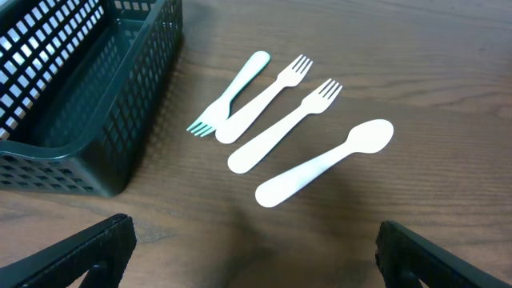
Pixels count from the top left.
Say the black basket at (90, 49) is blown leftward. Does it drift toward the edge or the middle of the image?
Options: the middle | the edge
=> the edge
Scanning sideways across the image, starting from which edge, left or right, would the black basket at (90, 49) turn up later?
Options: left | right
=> right
